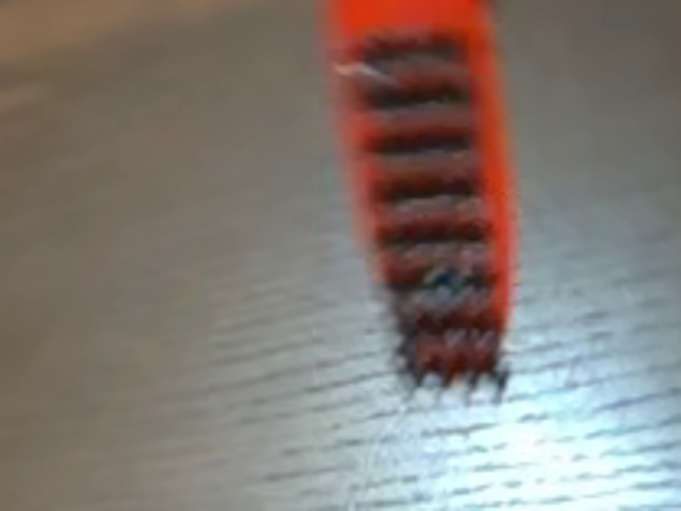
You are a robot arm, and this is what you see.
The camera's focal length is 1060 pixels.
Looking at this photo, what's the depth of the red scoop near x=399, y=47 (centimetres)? 13.9 centimetres.
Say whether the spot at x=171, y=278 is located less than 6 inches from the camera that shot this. Nope.
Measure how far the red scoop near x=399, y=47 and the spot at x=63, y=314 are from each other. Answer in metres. 0.156 metres.
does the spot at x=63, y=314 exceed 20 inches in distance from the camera Nope.
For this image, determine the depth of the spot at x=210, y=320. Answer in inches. 10.1 inches.
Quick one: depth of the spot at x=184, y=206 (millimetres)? 247 millimetres.
